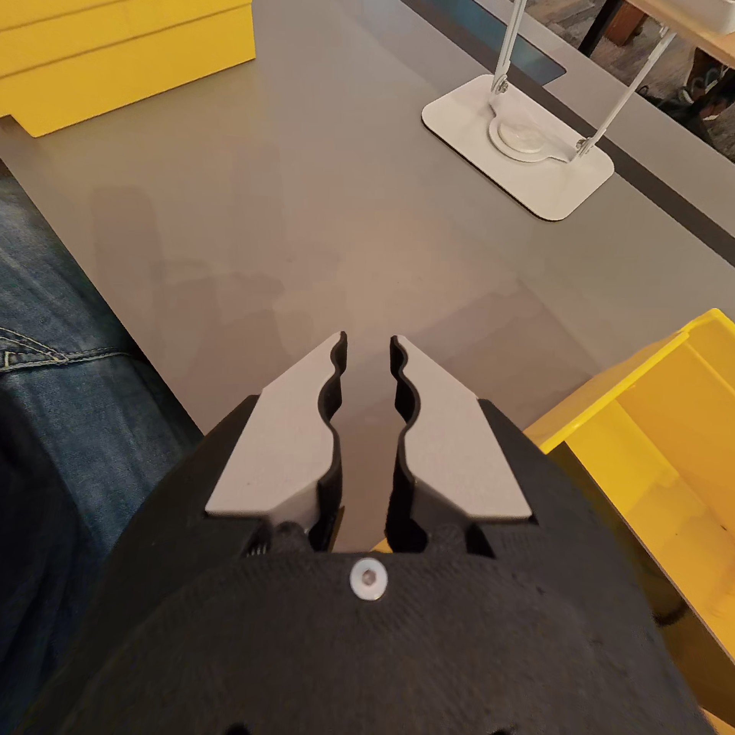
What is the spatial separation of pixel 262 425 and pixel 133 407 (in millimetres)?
266

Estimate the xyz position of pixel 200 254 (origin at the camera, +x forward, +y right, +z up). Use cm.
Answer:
(28.9, -15.7, 10.6)

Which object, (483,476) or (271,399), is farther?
(271,399)

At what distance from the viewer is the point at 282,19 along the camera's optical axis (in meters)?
0.425

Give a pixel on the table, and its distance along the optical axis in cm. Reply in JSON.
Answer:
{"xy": [318, 199], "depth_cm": 32.9}

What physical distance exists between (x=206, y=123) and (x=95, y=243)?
0.185m

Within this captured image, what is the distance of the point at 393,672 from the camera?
41 mm

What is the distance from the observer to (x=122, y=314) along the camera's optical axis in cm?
26.0

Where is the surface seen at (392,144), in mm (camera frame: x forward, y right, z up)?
(371, 31, 269)

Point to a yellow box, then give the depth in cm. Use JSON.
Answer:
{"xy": [119, 59], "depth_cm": 30.5}

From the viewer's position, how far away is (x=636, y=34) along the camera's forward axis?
1.908m

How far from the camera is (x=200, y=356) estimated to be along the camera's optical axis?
0.844ft

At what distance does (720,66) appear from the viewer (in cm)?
121.4

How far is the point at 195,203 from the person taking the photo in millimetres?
307

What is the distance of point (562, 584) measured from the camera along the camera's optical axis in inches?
2.07

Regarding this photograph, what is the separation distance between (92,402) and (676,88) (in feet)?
10.073

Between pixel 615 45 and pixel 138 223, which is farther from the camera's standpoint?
pixel 615 45

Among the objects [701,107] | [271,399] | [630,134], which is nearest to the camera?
[271,399]
